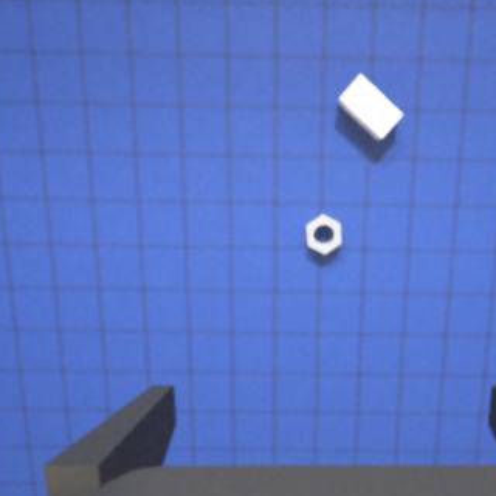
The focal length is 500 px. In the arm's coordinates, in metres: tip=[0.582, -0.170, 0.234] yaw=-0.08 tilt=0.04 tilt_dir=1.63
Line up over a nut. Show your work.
Nut: at (332, 242)
Where the gripper would land: (315, 259)
Gap right in the picture ≈ 0.013 m
Gap up in the picture ≈ 0.016 m
Picture right, in the arm's axes = (cos(yaw), sin(yaw)) = (cos(-0.08), sin(-0.08)) = (0.997, -0.080)
Picture up, in the arm's axes = (-sin(yaw), cos(yaw)) = (0.080, 0.997)
Move = gap right · picture right + gap up · picture up = 0.013 · (0.997, -0.080) + 0.016 · (0.080, 0.997) = (0.014, 0.015) m
New position = tip + move = (0.582, -0.170) + (0.014, 0.015) = (0.596, -0.155) m
Distance to move = √(0.014² + 0.015²) = 0.021 m
Already lined up (within 0.02 m)? 0.021 ≥ 0.02, so no
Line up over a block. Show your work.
Block: at (369, 107)
Where the gripper would land: (315, 259)
Gap right in the picture ≈ 0.037 m
Gap up in the picture ≈ 0.115 m
Picture right, in the arm's axes = (cos(yaw), sin(yaw)) = (cos(-0.08), sin(-0.08)) = (0.997, -0.080)
Picture up, in the arm's axes = (-sin(yaw), cos(yaw)) = (0.080, 0.997)
Move = gap right · picture right + gap up · picture up = 0.037 · (0.997, -0.080) + 0.115 · (0.080, 0.997) = (0.046, 0.112) m
New position = tip + move = (0.582, -0.170) + (0.046, 0.112) = (0.628, -0.058) m
Distance to move = √(0.046² + 0.112²) = 0.121 m
Already lined up (within 0.02 m)? 0.121 ≥ 0.02, so no
